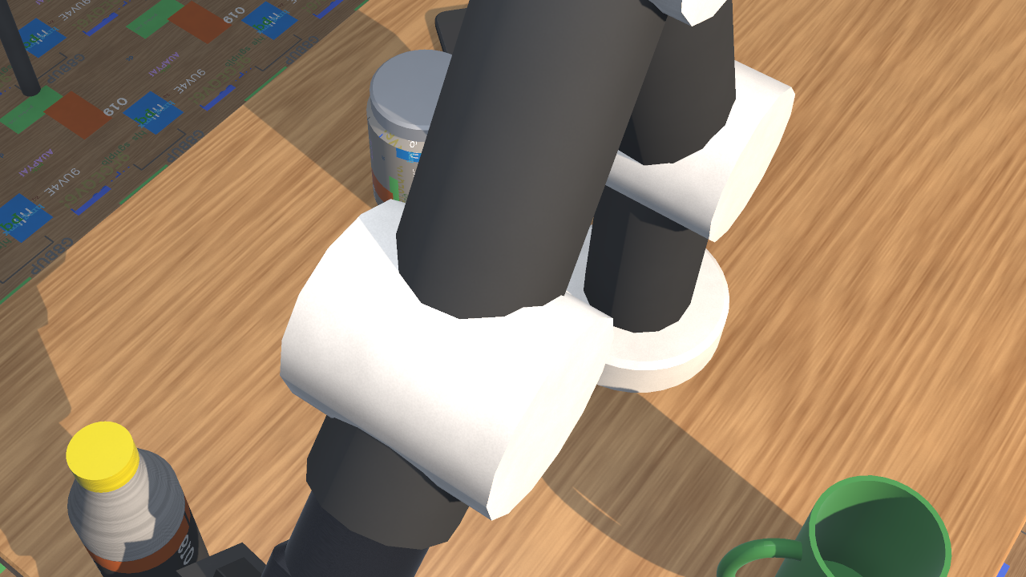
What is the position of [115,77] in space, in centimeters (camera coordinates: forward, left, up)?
(192.6, 61.7, 32.8)

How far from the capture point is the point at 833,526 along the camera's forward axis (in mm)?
679

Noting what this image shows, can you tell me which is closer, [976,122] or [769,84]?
[769,84]

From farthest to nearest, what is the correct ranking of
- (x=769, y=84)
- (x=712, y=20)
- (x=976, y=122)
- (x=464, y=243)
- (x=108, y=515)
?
(x=976, y=122) → (x=769, y=84) → (x=108, y=515) → (x=712, y=20) → (x=464, y=243)

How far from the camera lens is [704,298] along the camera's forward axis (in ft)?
2.568

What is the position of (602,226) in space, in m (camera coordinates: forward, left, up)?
(0.710, -0.051, 0.036)

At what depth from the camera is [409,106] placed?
30.42 inches

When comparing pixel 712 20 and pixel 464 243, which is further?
pixel 712 20

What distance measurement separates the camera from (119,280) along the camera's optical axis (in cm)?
81.6

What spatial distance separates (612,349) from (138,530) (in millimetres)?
302

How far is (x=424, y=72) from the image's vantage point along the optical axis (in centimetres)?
79.0

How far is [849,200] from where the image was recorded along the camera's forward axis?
0.878 metres

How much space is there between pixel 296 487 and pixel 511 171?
36.9 centimetres

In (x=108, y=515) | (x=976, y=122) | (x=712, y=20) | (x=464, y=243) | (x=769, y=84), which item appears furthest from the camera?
(x=976, y=122)

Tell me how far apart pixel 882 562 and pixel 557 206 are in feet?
1.186

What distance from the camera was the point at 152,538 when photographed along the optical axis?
0.598 m

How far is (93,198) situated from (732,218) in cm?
133.3

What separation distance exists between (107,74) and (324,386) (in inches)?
63.21

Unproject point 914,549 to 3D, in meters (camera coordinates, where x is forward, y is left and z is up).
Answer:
(0.651, -0.211, -0.137)

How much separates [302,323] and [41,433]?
1.186 ft

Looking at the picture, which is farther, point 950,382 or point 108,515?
point 950,382

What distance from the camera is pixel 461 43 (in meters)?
0.439

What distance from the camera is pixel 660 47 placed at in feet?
1.634
